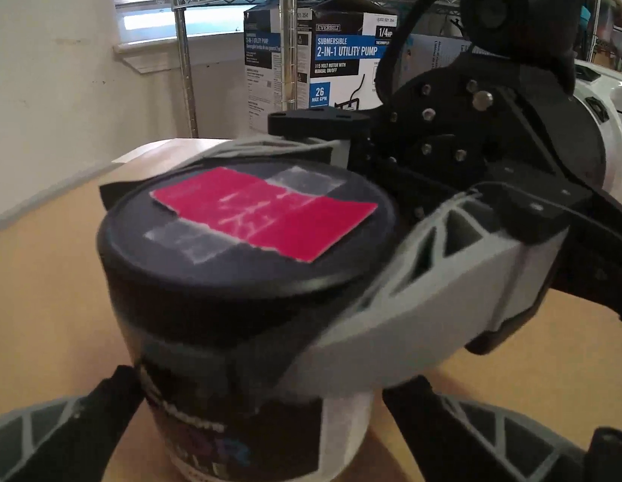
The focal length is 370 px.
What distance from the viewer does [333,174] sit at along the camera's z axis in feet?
0.351

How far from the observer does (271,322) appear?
0.063 meters

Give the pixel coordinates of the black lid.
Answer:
(244, 236)

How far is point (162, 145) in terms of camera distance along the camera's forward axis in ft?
1.423

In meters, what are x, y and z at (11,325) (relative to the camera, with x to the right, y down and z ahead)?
(-0.149, 0.039, 0.153)

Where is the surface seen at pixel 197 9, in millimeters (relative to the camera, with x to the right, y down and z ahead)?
(-267, -575, 870)

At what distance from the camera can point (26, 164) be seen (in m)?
0.765

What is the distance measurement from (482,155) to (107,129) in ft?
3.103

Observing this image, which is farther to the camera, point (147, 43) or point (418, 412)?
point (147, 43)

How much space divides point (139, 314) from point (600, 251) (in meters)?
0.112

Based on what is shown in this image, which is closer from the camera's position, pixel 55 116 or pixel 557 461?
pixel 557 461

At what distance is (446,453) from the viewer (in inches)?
3.11

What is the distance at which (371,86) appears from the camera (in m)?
0.741

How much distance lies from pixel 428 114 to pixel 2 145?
952 millimetres

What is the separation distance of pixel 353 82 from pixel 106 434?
28.79 inches

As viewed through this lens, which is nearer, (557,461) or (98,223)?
(557,461)

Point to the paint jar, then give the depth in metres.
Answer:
(254, 419), 0.072 metres

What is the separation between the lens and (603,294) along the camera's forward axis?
0.095m

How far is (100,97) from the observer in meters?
0.819
